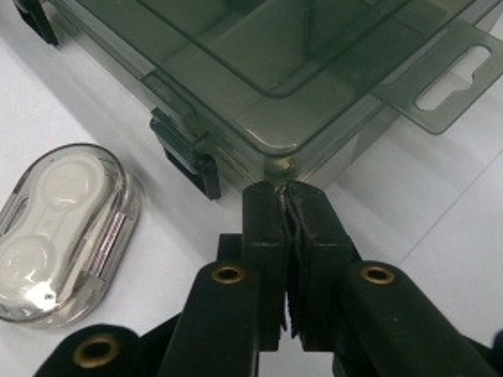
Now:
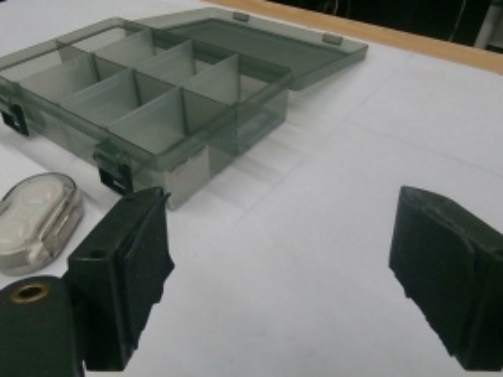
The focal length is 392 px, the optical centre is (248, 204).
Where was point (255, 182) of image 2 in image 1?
[430, 175]
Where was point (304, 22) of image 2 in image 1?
out of view
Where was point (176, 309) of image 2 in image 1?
out of view
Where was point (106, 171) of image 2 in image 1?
[175, 155]
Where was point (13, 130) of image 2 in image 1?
[33, 31]
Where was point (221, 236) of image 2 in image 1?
hidden
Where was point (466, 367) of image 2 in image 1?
on the gripper
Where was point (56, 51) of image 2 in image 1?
out of view
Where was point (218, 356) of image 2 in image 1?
out of view
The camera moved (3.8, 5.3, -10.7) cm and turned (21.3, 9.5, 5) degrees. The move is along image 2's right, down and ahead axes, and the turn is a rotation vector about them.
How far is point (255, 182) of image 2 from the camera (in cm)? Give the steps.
Match in image 1: (430, 175)
Lens distortion: small
Corrected for the turn = (430, 175) rotated by (-21.3, -9.5, -5) degrees = (364, 309)
Parallax in y = 309 − 182 = 127 px
Pixels from centre = 309 − 204 = 105 px
Depth = (focal length × move down − pixels from centre × move ahead) / parallax = (392 × 5.3 − 105 × (-10.7)) / 127 = (2077.6 − (-1123.5)) / 127 = 3201.1 / 127 = 25.2 cm
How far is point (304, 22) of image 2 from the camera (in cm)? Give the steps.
Match in image 1: out of view, so can't triangulate
Estimated depth ≈ 46.5 cm
